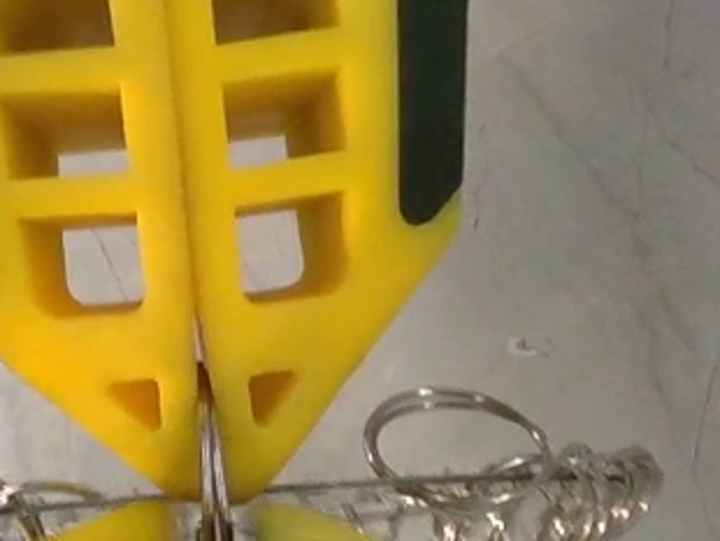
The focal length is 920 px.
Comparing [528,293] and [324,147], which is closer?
[324,147]

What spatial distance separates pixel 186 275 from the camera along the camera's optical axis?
0.271 feet

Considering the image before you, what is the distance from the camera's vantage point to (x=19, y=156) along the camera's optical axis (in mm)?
78

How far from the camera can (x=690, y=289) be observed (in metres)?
0.284

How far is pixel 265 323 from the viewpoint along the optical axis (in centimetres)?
8.6

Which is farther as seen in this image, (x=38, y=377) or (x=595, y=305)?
(x=595, y=305)

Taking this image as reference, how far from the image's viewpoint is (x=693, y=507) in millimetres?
266

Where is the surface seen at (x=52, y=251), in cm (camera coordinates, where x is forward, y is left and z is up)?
(8.5, 3.0, 0.2)

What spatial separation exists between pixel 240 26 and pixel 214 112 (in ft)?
0.040

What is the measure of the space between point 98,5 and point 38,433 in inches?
7.81

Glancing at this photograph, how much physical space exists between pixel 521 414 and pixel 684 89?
117mm

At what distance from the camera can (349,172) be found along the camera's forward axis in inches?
3.29

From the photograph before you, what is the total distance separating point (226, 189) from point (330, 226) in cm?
1.2

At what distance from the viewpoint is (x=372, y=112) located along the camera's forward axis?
8.2cm

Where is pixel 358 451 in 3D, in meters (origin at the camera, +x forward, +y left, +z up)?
(0.261, 0.001, -0.050)

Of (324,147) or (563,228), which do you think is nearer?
(324,147)

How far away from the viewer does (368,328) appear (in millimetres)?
90

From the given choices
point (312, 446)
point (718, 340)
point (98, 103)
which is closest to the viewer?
point (98, 103)

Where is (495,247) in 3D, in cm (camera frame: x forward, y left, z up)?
(28.2, -3.9, 0.7)

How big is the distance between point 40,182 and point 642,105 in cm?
25.4

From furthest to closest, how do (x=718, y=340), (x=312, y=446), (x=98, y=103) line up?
1. (x=718, y=340)
2. (x=312, y=446)
3. (x=98, y=103)

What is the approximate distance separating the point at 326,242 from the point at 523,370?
0.190 meters

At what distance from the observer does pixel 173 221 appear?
80 millimetres
